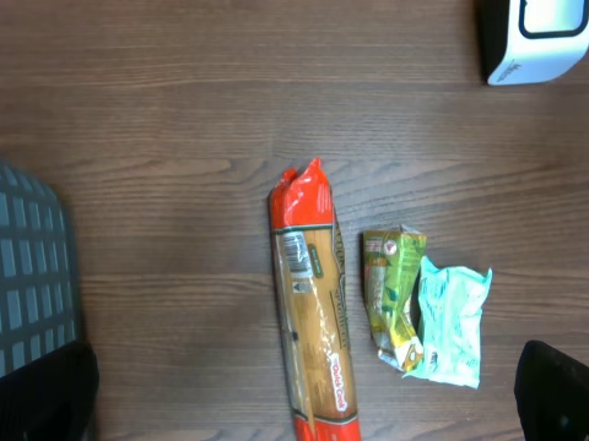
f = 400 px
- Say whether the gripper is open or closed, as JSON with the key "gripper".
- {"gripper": "open"}
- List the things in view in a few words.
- Long packet, two small packets, grey basket, white device, wooden surface, gripper fingers
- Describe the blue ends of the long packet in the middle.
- The ends of the long packet are red, not blue.
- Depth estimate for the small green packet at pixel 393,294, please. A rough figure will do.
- 37cm
